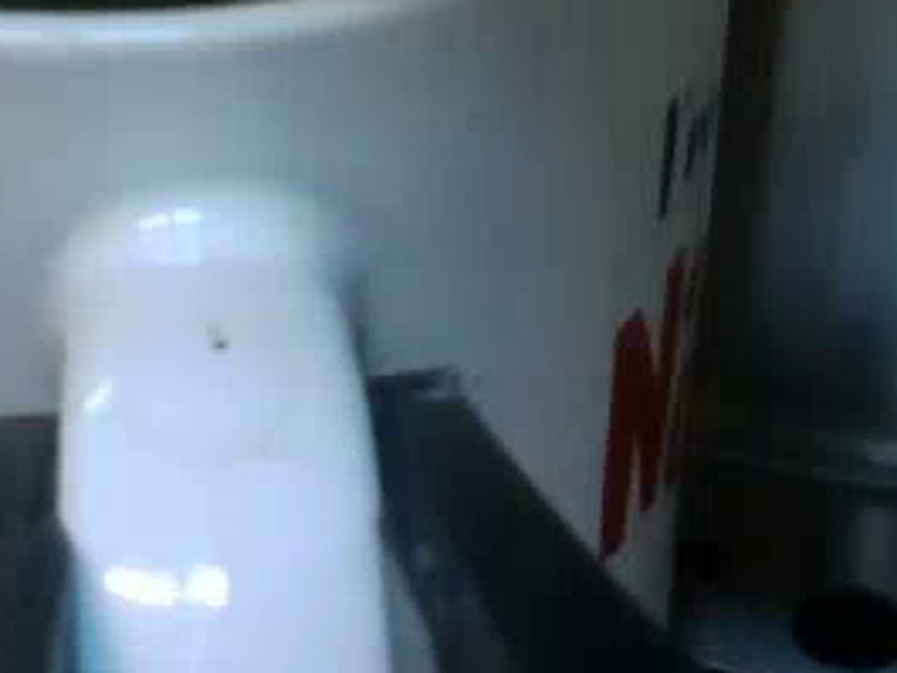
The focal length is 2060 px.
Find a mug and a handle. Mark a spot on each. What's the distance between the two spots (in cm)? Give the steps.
Mug: pixel (150, 69), depth ≈ 11.5 cm
Handle: pixel (218, 481), depth ≈ 10.0 cm
Offset across the image ≈ 2.1 cm
Depth offset = 11.5 - 10.0 = 1.5 cm
Distance = √(offset across the image² + depth offset²) = √(2.1² + 1.5²) = 2.6 cm
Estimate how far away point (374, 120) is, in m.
0.120
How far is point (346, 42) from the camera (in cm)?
11.7
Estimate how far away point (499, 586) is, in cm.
8.8
